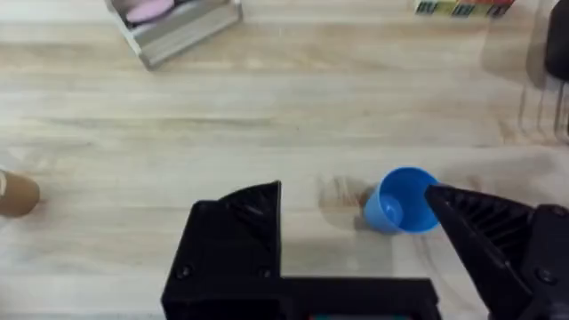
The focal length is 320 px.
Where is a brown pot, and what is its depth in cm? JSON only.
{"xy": [13, 193], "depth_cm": 42.6}
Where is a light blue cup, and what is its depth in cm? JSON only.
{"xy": [401, 200], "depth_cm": 45.1}
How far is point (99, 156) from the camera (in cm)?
49.5
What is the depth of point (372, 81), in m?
0.53
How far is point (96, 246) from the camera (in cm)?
45.2
